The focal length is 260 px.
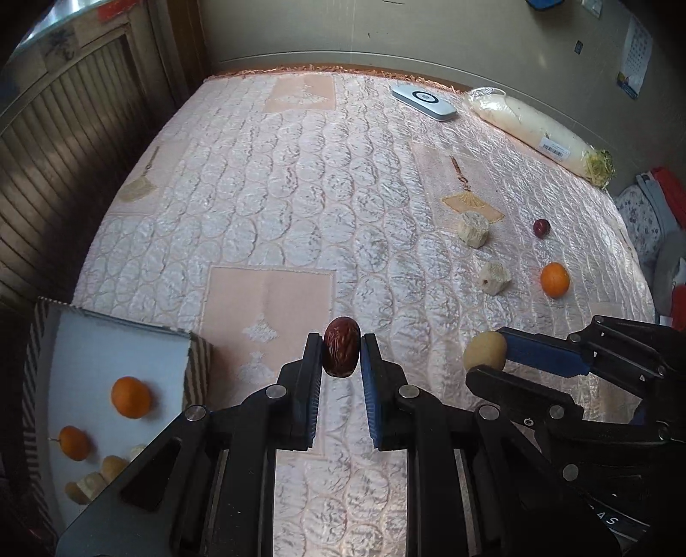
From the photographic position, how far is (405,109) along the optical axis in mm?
325

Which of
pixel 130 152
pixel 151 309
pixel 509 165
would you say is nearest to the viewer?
pixel 151 309

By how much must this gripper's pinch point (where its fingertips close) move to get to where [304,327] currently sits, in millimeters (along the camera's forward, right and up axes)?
(53, -24, 1)

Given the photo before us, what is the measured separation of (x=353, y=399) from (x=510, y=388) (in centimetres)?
10.4

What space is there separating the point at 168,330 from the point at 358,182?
0.21 metres

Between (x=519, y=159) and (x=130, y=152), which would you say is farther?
(x=130, y=152)

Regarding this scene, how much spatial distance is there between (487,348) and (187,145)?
38.2 centimetres

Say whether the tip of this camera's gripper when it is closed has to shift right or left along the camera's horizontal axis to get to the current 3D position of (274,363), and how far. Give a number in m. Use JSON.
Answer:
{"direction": "left", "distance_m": 0.044}

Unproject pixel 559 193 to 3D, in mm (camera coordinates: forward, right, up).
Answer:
(280, 333, 132)

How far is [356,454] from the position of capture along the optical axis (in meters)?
0.15

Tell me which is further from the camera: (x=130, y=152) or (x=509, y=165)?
(x=130, y=152)

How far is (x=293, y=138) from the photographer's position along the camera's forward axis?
276 mm

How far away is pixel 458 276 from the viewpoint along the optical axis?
208mm

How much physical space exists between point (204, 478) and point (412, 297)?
18.0 cm

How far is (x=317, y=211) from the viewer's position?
0.23 meters

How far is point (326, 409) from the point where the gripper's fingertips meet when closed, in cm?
5.9

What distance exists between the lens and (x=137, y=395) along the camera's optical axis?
131 millimetres

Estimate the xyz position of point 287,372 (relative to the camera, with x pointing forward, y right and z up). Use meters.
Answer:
(0.092, -0.019, -0.034)

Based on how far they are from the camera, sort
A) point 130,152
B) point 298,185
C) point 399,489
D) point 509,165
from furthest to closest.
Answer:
point 130,152, point 509,165, point 298,185, point 399,489

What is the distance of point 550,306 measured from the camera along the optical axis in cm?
20.2

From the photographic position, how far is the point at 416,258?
0.706 feet

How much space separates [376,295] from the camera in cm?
19.7

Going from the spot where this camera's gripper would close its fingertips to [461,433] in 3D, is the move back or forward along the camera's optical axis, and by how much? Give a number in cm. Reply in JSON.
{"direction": "back", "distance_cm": 6.7}

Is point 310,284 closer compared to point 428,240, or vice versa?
point 310,284

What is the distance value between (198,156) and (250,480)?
0.33 m

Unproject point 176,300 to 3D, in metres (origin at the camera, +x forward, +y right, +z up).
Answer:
(0.186, -0.132, -0.016)

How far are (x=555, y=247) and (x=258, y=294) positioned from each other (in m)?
0.32
